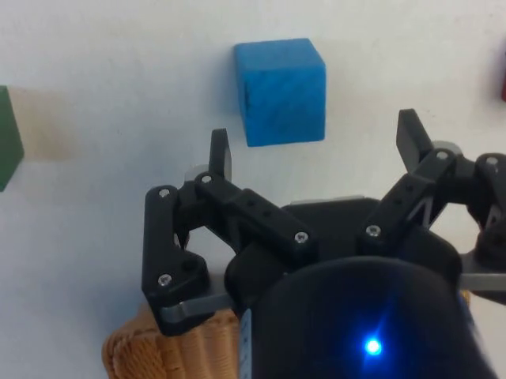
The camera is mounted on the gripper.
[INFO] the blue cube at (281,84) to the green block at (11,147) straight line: 7 in
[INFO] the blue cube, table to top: 2 in
